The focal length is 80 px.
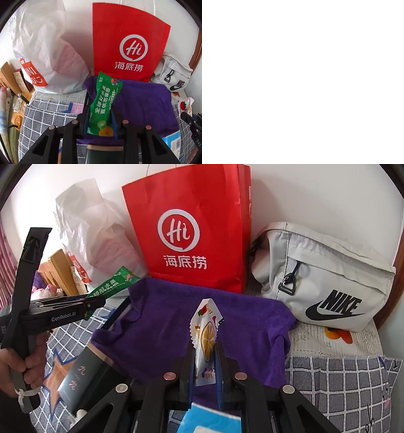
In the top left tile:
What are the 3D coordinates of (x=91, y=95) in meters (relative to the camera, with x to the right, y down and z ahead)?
(-0.026, 0.025, 0.243)

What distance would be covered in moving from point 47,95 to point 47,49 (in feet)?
0.657

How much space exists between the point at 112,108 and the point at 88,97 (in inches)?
5.33

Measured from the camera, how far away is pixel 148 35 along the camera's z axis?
0.140 m

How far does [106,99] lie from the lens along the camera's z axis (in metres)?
0.126

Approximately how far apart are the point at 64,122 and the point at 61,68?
0.156 m

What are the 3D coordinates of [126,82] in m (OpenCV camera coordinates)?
(0.098, -0.018, 0.268)

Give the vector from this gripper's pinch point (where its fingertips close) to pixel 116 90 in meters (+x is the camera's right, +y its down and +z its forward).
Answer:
(0.033, -0.030, 0.017)

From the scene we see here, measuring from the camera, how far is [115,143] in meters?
0.141

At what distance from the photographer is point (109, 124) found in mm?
104

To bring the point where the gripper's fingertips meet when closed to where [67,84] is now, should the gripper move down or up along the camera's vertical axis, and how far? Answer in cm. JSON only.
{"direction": "up", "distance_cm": 4.4}

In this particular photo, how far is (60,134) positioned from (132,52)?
23.6 cm

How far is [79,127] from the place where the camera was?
0.242 ft

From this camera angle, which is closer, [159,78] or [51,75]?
[51,75]

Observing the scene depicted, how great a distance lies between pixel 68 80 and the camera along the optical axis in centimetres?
20.9

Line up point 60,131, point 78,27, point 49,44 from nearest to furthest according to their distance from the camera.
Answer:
1. point 60,131
2. point 49,44
3. point 78,27

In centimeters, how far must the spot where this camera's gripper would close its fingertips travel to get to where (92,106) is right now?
2.2

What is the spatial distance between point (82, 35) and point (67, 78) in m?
0.183

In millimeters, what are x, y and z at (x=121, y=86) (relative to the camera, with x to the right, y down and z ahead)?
(46, -3, 161)

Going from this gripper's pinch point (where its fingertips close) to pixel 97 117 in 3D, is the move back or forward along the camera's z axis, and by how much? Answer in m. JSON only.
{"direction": "back", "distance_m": 0.024}

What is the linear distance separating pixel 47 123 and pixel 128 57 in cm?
32.6

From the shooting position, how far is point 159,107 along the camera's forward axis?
232 mm

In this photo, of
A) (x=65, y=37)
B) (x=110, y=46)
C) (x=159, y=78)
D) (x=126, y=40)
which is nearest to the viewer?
(x=126, y=40)

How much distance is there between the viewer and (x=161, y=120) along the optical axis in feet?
0.648

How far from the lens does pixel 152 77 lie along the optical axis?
30.4cm

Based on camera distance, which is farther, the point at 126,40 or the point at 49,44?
the point at 126,40

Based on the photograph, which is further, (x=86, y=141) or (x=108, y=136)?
(x=108, y=136)
